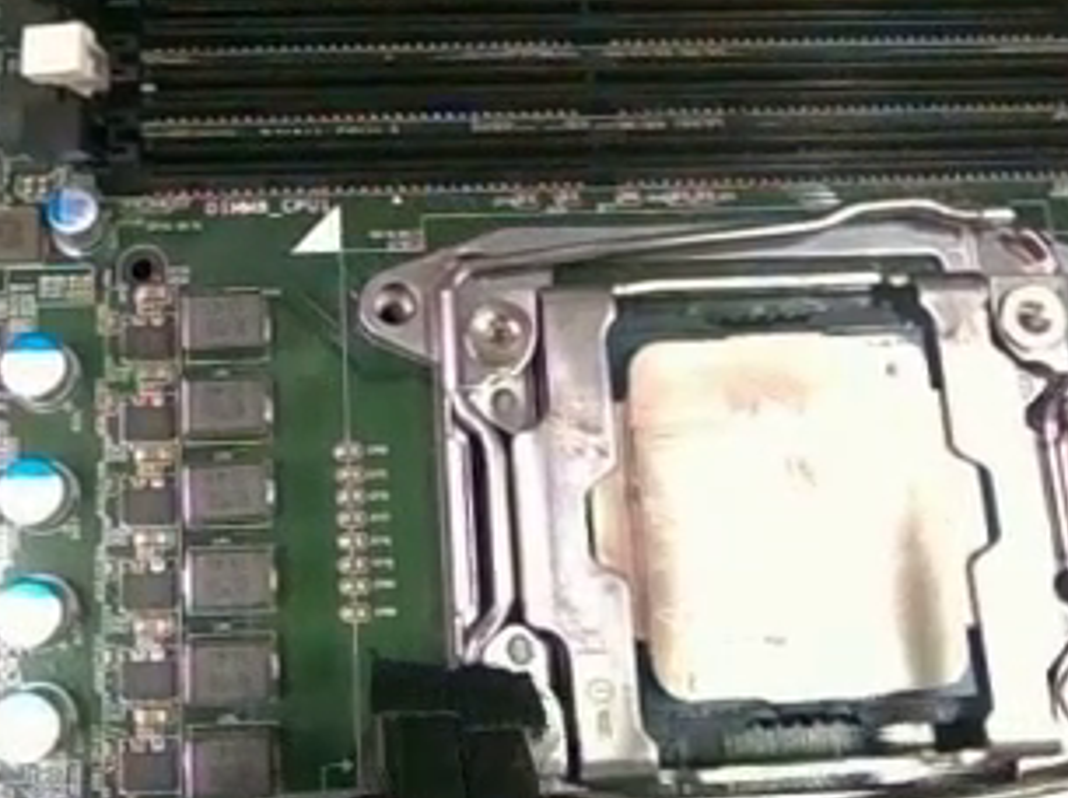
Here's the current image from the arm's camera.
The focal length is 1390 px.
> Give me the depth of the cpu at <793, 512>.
Roughly 17.0 centimeters
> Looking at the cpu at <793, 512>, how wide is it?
Roughly 4.7 centimeters
